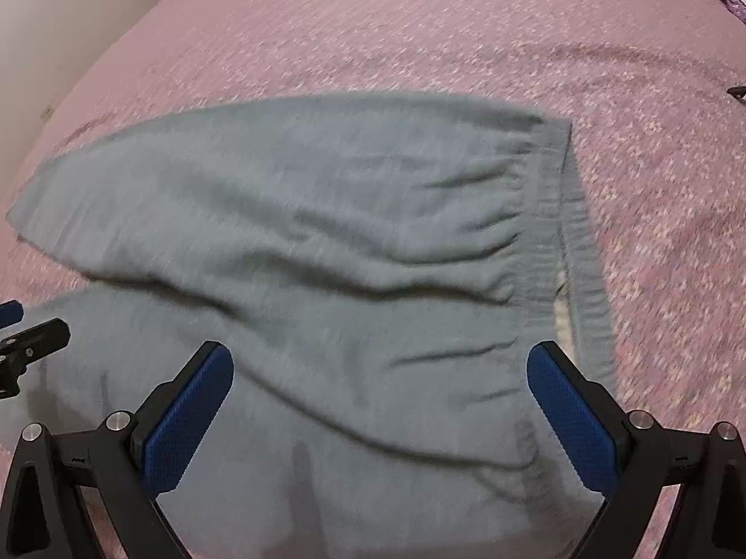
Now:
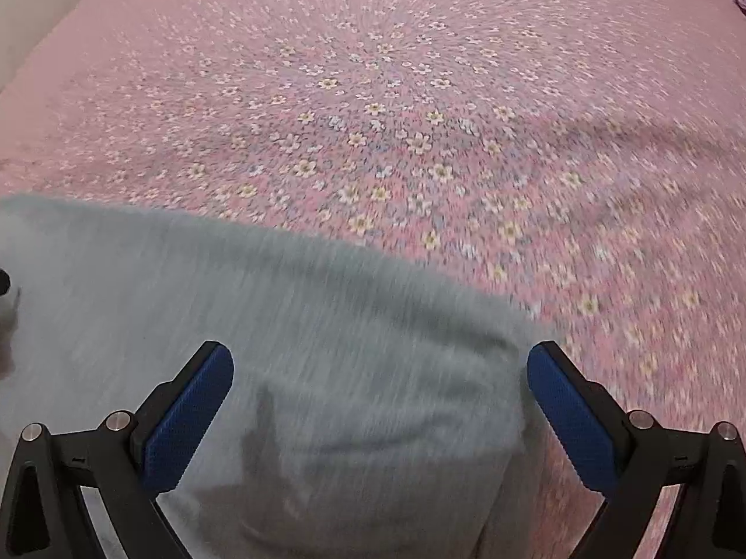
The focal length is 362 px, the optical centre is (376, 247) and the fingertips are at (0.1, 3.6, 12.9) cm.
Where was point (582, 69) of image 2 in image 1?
[563, 26]
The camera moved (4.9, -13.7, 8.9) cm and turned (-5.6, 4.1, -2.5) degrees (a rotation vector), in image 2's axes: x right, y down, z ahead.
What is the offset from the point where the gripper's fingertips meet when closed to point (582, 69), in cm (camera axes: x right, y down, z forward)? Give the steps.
Same point in image 1: (563, 26)
Lens distortion: too large to triangulate
Depth ≈ 19.7 cm
Right of the camera ≈ 14.2 cm
Down from the camera ≈ -12.3 cm
Offset = (right, down, depth) − fingertips = (14.2, -12.3, 19.7) − (0.1, 3.6, 12.9) = (14.1, -15.9, 6.8) cm
Between the fingers? no
